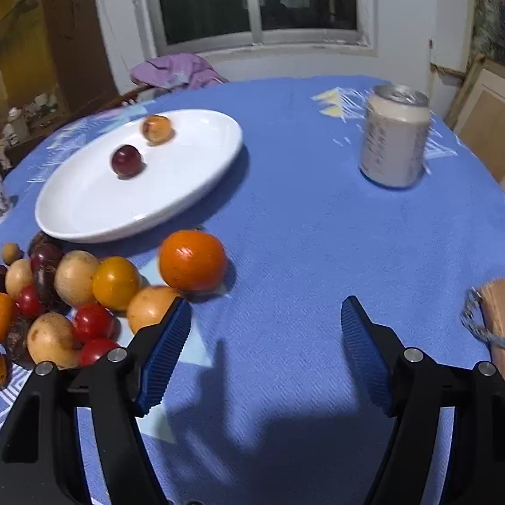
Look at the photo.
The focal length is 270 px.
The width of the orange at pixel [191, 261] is 1.8 inches.
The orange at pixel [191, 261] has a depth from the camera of 6.1 inches.
